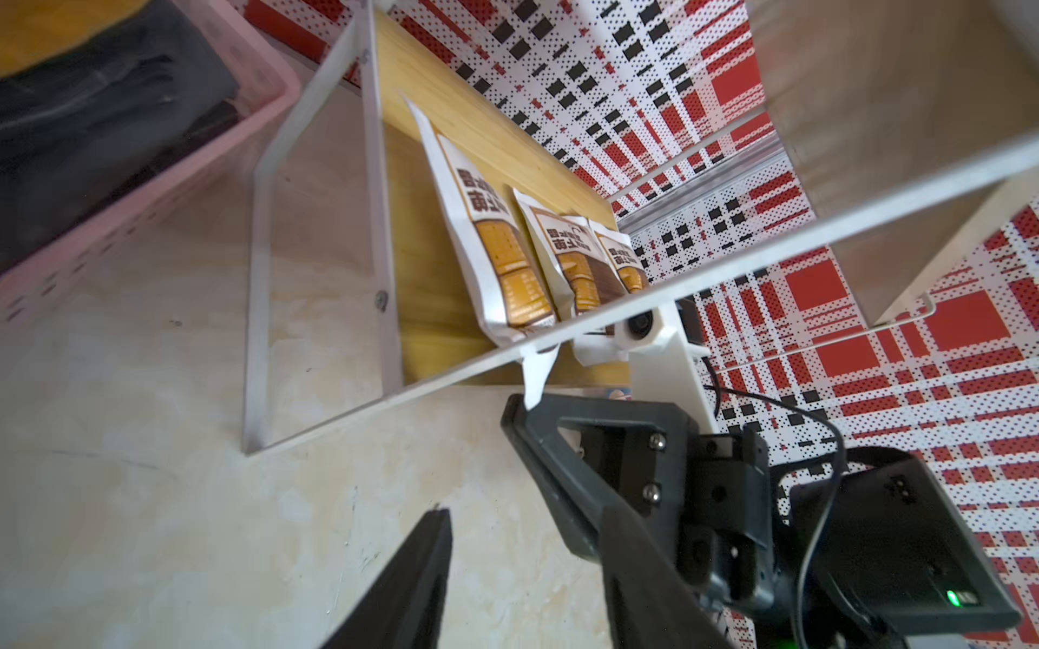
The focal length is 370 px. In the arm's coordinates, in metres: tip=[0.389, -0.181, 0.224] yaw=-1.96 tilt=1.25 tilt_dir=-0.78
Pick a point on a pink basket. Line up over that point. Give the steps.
Pink basket: at (127, 212)
Going straight down, the gripper lands at: (246, 562)
Offset right in the picture ≈ -0.114 m
Offset up in the picture ≈ 0.111 m
Picture right, in the arm's axes = (cos(yaw), sin(yaw)) = (cos(-1.96), sin(-1.96)) = (-0.379, -0.925)
Picture up, in the arm's axes = (-sin(yaw), cos(yaw)) = (0.925, -0.379)
Move = offset right × picture right + offset up × picture up = -0.114 × (-0.379, -0.925) + 0.111 × (0.925, -0.379) = (0.146, 0.063) m
New position = tip + move = (0.389, -0.181) + (0.146, 0.063) = (0.535, -0.118) m
Distance to move = √(0.146² + 0.063²) = 0.159 m
Lined up before moving (within 0.02 m)? 0.159 ≥ 0.02, so no
